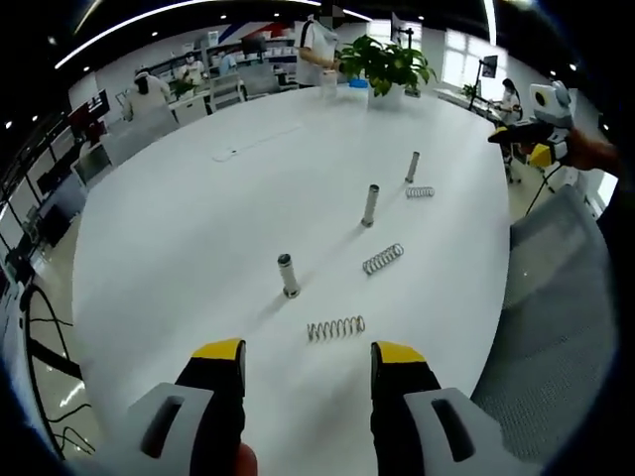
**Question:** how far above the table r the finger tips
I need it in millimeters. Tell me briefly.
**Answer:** I'd estimate 68 millimeters.

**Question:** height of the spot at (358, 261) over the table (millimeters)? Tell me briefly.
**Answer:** It's 0 millimeters up.

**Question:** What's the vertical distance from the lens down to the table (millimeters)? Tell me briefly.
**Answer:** The camera is at 195 millimeters.

